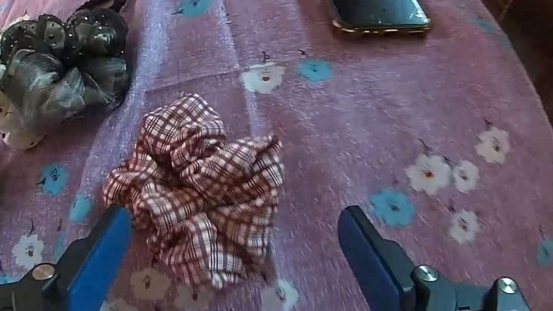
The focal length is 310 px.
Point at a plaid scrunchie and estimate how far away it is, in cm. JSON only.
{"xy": [198, 180], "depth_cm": 13.0}
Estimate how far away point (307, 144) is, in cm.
16.3
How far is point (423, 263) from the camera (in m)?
0.12
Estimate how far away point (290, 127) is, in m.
0.17
